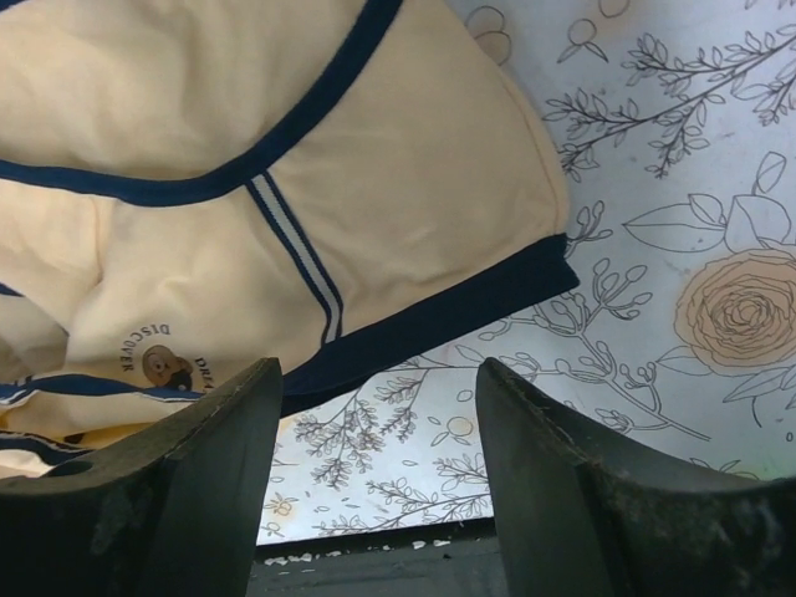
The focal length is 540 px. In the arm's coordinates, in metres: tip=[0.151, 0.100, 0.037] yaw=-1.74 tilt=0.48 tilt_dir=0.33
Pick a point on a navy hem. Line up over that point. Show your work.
Navy hem: at (148, 193)
Spot straight below the gripper: (391, 338)
Offset right in the picture: about -0.081 m
Offset up in the picture: about 0.039 m
Picture right, in the arm's axes = (cos(yaw), sin(yaw)) = (cos(-1.74), sin(-1.74)) = (-0.168, -0.986)
Picture up, in the arm's axes = (-sin(yaw), cos(yaw)) = (0.986, -0.168)
Move = offset right * picture right + offset up * picture up = -0.081 * (-0.168, -0.986) + 0.039 * (0.986, -0.168) = (0.052, 0.073) m
Goal = tip + move = (0.151, 0.100) + (0.052, 0.073) = (0.203, 0.173) m
Distance to move = sqrt(0.052^2 + 0.073^2) = 0.090 m
Already lined up (within 0.02 m)? 0.090 >= 0.02, so no
